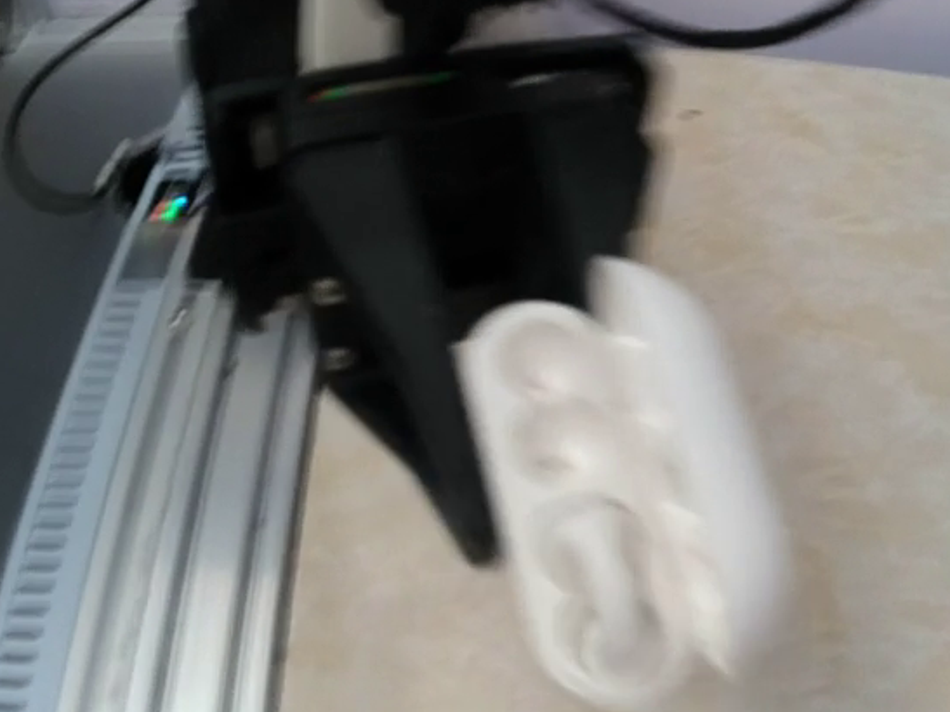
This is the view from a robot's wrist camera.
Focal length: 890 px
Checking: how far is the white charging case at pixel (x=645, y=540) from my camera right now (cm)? Maybe 12.8 cm.
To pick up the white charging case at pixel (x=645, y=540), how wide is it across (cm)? Just about 4.0 cm.
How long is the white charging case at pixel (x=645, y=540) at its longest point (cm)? It's 6.0 cm long.
